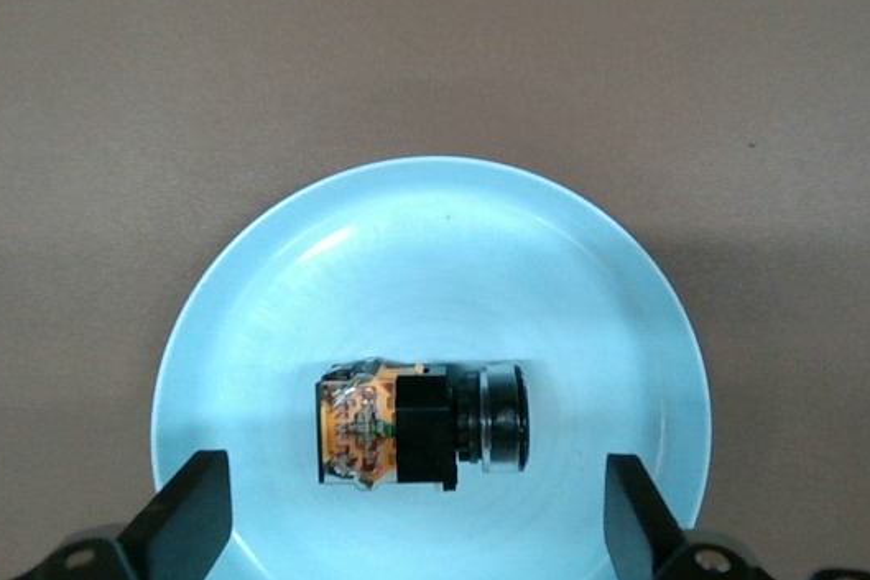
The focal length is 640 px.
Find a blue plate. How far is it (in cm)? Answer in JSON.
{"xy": [425, 258], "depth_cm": 22.3}
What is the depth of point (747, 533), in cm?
23.8
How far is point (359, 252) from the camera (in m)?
0.22
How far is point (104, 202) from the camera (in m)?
0.22
